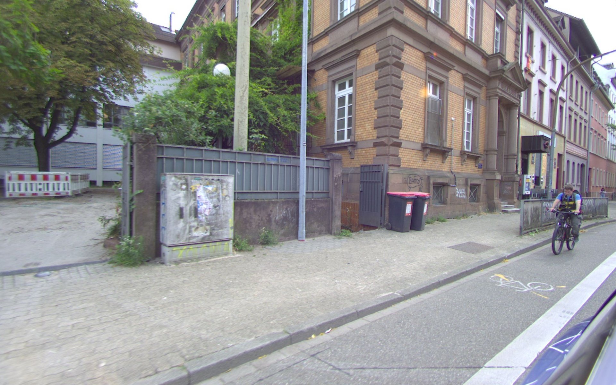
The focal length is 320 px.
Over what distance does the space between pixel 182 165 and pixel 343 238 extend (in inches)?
153

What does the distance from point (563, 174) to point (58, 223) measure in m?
30.7

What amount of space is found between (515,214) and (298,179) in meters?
10.8

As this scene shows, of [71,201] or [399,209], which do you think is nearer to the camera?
[399,209]

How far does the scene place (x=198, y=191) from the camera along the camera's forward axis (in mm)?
5202

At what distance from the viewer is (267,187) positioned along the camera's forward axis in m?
6.70

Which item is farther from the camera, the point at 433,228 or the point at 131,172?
the point at 433,228

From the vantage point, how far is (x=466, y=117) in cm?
1339

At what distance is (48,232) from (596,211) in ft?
70.6

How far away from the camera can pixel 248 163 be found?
21.0 ft

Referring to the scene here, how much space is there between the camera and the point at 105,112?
519 cm

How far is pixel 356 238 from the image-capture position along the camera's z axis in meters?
7.49

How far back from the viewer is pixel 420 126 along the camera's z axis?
34.9ft

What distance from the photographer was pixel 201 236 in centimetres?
519

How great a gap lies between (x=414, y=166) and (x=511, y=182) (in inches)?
338

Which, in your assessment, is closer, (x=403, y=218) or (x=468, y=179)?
(x=403, y=218)

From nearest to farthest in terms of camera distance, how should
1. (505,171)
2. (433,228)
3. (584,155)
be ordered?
(433,228) → (505,171) → (584,155)

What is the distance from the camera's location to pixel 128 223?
5.01 meters

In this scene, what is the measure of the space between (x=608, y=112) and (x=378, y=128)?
144 ft

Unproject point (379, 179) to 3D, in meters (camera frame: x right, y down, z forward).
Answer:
(2.22, -0.25, 9.35)

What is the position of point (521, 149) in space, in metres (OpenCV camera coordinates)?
(11.89, -2.05, 17.39)

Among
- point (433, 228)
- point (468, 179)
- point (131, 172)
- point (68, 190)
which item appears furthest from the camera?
point (68, 190)

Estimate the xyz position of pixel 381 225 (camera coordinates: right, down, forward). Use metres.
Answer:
(2.24, 1.02, 9.23)
